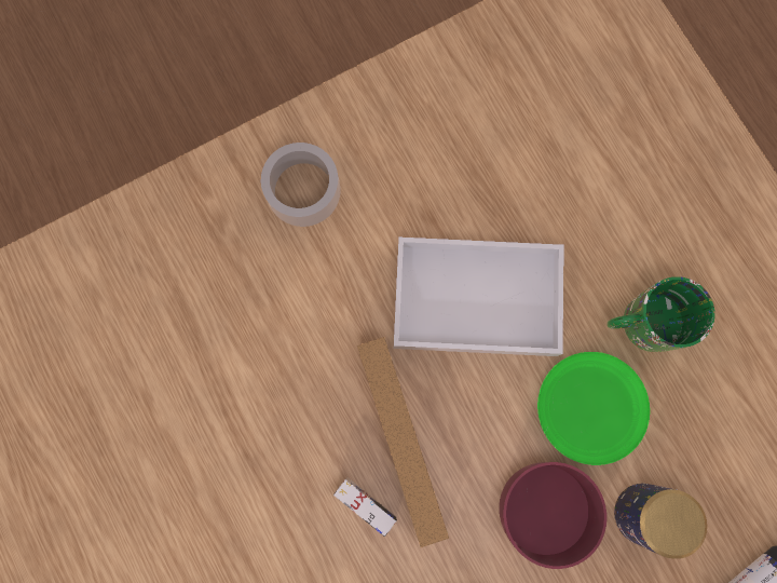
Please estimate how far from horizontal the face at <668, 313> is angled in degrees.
0
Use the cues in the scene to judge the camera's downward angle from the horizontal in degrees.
80
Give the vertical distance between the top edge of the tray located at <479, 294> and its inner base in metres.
0.029
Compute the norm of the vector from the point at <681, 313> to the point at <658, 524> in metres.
0.279
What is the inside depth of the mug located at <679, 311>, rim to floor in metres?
0.087
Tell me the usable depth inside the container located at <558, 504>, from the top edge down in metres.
0.061
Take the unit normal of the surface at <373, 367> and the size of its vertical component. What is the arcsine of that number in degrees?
90
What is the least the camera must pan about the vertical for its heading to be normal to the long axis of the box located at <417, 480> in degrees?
72
